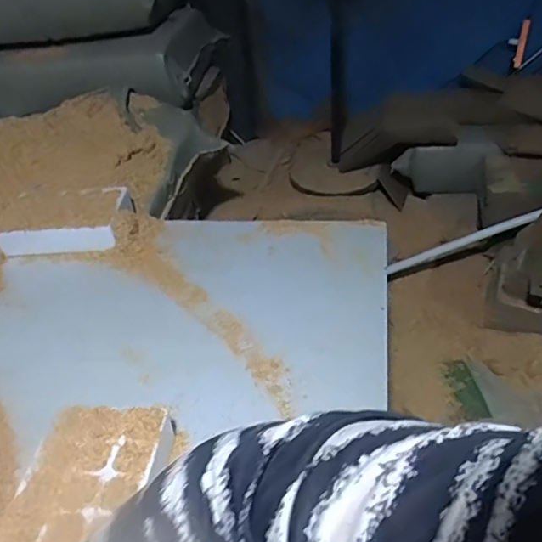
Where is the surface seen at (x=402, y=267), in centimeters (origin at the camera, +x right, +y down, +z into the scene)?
(51.3, -1.3, 213.8)

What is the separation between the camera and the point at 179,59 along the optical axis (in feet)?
6.586

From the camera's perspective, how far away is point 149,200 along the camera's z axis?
155.7cm

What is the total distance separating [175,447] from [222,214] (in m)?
1.668

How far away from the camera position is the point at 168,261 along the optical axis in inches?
50.40

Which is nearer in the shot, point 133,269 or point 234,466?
point 234,466

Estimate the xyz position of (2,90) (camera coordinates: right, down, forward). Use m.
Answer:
(-1.079, -0.723, 2.214)

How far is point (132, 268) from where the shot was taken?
126.3 cm

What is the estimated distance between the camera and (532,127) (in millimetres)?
2191

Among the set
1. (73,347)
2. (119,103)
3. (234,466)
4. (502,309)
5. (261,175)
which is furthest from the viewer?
(261,175)

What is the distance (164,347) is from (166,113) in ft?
3.082

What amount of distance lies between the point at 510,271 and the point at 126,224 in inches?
50.94

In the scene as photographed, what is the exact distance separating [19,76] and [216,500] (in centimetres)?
232.5

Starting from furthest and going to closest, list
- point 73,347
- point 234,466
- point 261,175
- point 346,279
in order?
point 261,175, point 346,279, point 73,347, point 234,466

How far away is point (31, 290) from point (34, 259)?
11.4 cm

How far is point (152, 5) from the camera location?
1.934 m

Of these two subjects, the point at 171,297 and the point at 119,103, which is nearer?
the point at 171,297

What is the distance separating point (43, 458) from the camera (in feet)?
2.537

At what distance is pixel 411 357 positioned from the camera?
1.996m

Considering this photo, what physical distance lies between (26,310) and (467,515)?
1.152 metres

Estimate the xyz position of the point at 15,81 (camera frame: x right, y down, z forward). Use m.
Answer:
(-1.018, -0.750, 2.196)

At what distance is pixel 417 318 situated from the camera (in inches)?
82.67

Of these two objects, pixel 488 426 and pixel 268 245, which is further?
pixel 268 245
